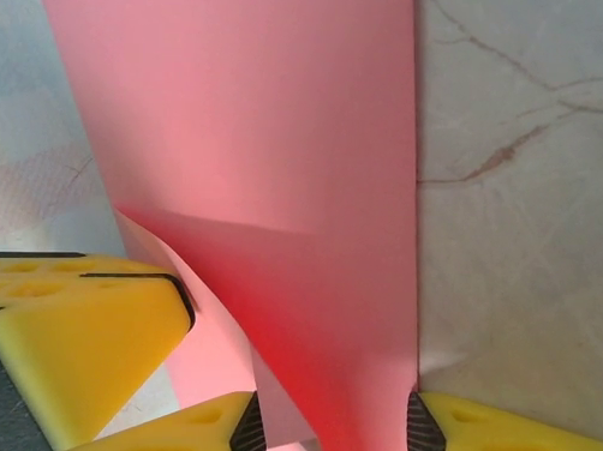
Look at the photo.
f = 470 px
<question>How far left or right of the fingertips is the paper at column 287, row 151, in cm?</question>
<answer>0.9cm left</answer>
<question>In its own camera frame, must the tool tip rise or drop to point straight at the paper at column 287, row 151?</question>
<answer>up</answer>
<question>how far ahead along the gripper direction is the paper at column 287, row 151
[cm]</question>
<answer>1.4cm</answer>
